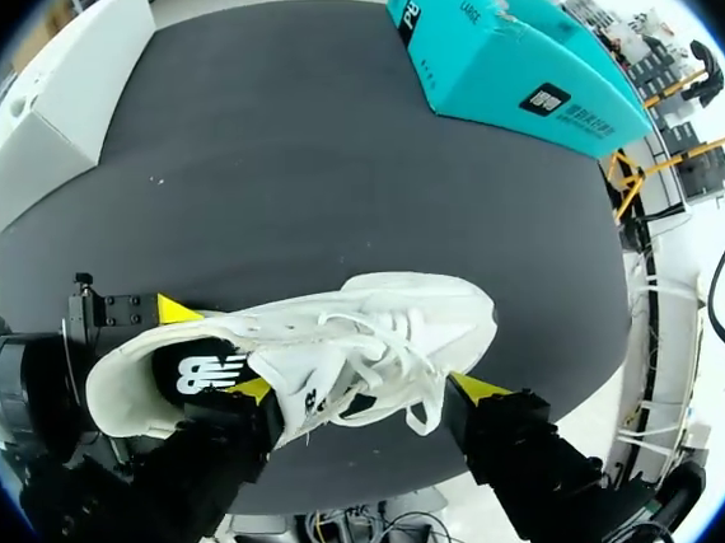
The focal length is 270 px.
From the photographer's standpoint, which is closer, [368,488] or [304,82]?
[368,488]

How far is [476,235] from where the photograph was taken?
254mm

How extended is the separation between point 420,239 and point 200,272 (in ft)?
0.647

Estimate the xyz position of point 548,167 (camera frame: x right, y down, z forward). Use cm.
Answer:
(26.5, -15.2, 29.7)

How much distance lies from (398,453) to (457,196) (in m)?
0.261

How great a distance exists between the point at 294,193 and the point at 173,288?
137mm

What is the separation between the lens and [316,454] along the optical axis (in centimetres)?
19.9

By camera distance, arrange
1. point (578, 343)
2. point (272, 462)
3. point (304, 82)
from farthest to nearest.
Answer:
point (578, 343)
point (304, 82)
point (272, 462)

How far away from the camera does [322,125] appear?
23.8 centimetres

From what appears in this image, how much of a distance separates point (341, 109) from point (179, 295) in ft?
0.777

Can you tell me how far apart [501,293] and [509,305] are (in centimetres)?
1.7

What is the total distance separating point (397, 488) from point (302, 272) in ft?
0.776

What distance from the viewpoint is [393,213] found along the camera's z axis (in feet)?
0.785

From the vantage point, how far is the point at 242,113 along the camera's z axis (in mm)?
224

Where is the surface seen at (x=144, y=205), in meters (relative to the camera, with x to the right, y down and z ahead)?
(-0.214, -0.067, 0.194)

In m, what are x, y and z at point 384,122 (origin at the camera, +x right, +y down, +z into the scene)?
(0.022, -0.156, 0.251)

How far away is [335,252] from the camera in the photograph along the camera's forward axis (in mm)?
225

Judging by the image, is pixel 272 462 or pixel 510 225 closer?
pixel 272 462

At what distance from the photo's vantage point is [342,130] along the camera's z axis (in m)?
0.241

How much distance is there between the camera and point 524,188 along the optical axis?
278mm

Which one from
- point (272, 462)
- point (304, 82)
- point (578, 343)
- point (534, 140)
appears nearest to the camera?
point (272, 462)

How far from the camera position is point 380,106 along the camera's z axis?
0.254 metres

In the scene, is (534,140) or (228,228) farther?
(534,140)
